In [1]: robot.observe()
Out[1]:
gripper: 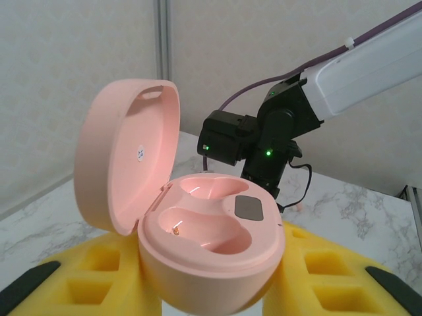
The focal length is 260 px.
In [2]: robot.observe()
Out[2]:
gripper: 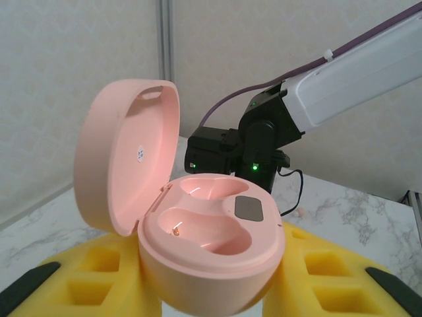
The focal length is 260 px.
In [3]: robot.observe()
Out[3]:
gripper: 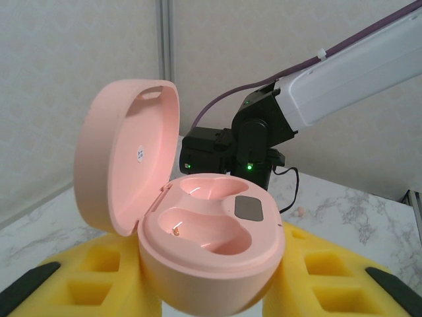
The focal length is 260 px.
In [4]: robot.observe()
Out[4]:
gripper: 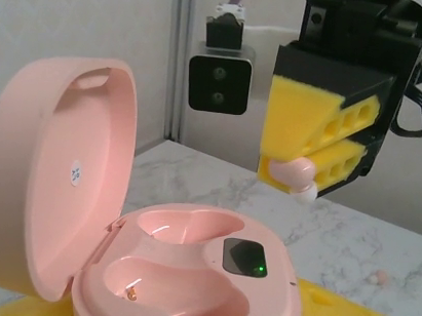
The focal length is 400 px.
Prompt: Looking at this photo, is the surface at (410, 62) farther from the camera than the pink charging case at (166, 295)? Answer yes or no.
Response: yes

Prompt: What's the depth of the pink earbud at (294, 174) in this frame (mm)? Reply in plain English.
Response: Somewhere near 182 mm.

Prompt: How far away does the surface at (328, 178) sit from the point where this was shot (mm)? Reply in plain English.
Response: Roughly 211 mm from the viewpoint.

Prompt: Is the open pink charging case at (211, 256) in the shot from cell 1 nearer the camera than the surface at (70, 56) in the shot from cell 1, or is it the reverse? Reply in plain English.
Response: The open pink charging case at (211, 256) in the shot from cell 1 is closer.

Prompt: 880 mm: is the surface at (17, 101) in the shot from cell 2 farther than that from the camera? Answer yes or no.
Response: no

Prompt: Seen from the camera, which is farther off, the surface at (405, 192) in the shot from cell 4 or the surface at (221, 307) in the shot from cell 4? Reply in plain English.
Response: The surface at (405, 192) in the shot from cell 4 sits farther back.

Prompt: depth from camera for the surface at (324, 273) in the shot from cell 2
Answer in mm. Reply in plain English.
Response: Roughly 67 mm from the viewpoint.

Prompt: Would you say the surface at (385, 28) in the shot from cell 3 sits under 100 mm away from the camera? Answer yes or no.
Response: no

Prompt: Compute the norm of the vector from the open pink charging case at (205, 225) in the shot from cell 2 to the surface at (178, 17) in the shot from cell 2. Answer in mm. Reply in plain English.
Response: Estimated: 782 mm.

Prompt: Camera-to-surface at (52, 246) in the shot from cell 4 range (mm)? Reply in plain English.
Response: Roughly 71 mm from the viewpoint.

